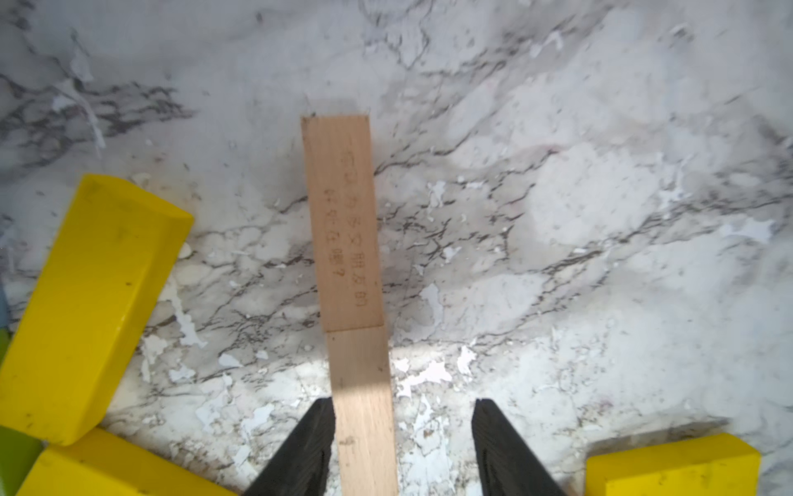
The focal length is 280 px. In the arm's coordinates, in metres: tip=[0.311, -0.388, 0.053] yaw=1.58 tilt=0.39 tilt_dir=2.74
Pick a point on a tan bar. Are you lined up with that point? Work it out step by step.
Tan bar: pixel (364, 408)
Spot straight below the gripper: (394, 383)
Error right in the picture ~ -0.012 m
Error up in the picture ~ -0.009 m
Picture right, in the arm's axes = (cos(yaw), sin(yaw)) = (cos(1.58), sin(1.58)) = (-0.009, 1.000)
Picture up, in the arm's axes = (-sin(yaw), cos(yaw)) = (-1.000, -0.009)
Move = error right * picture right + error up * picture up = -0.012 * (-0.009, 1.000) + (-0.009) * (-1.000, -0.009) = (0.009, -0.012) m
Target = tip + move = (0.311, -0.388) + (0.009, -0.012) = (0.320, -0.400) m
Distance to move = sqrt(0.009**2 + (-0.012)**2) = 0.015 m
Lined up (within 0.02 m)? 0.015 < 0.02, so yes
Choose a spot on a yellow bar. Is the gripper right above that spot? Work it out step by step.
Yellow bar: pixel (86, 308)
Spot straight below the gripper: (394, 383)
Error right in the picture ~ -0.109 m
Error up in the picture ~ 0.033 m
Picture right, in the arm's axes = (cos(yaw), sin(yaw)) = (cos(1.58), sin(1.58)) = (-0.009, 1.000)
Picture up, in the arm's axes = (-sin(yaw), cos(yaw)) = (-1.000, -0.009)
Move = error right * picture right + error up * picture up = -0.109 * (-0.009, 1.000) + 0.033 * (-1.000, -0.009) = (-0.032, -0.109) m
Target = tip + move = (0.311, -0.388) + (-0.032, -0.109) = (0.279, -0.497) m
Distance to move = sqrt((-0.032)**2 + (-0.109)**2) = 0.114 m
Lined up (within 0.02 m)? 0.114 >= 0.02, so no
